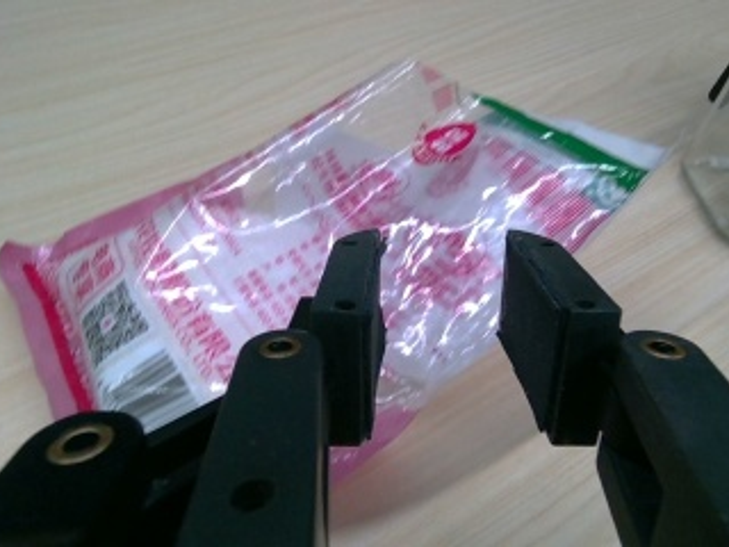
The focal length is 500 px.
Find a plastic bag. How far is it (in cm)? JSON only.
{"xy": [418, 162], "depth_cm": 19.6}
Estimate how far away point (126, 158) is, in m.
0.257
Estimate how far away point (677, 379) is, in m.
0.067
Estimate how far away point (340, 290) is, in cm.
8.5
